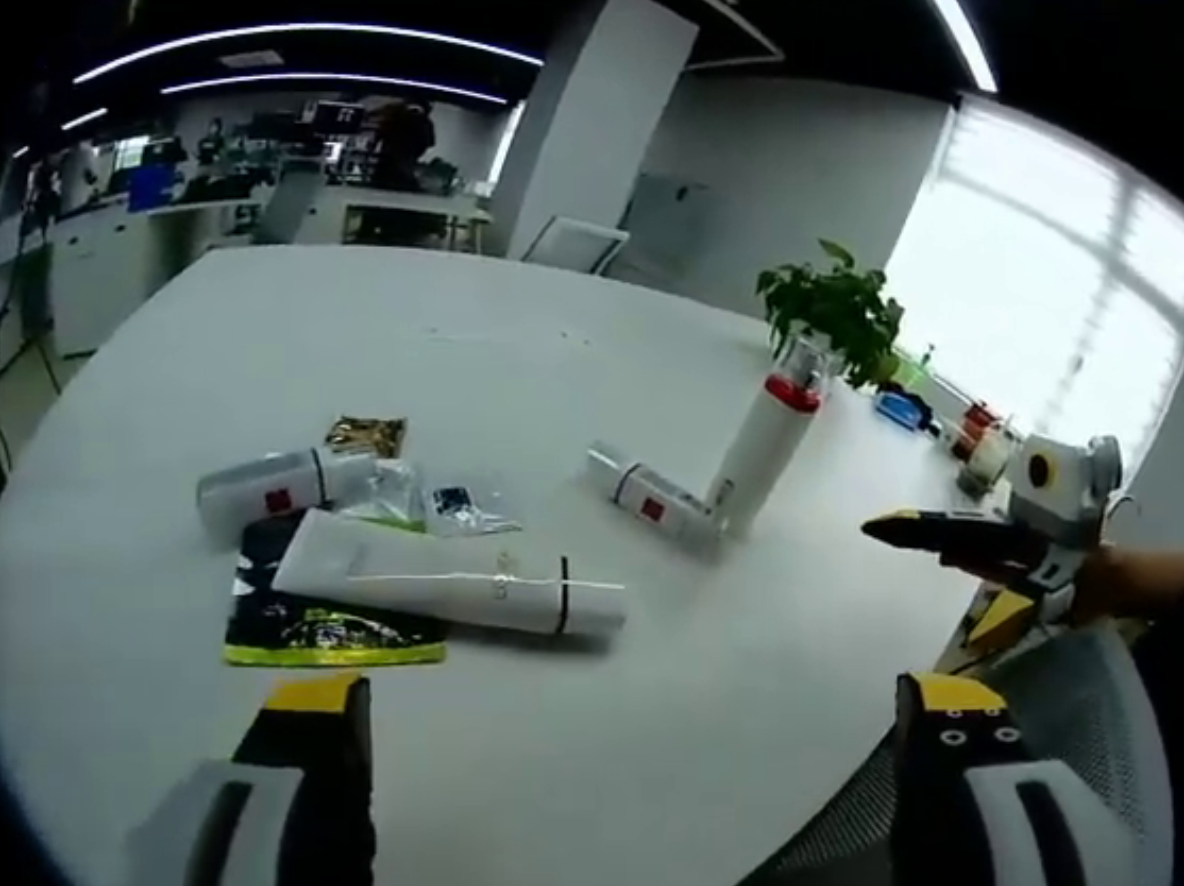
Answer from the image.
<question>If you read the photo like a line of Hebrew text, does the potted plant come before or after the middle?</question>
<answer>Before</answer>
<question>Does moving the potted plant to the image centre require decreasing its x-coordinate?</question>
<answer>Yes</answer>
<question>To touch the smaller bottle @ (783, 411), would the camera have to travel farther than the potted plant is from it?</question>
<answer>No</answer>
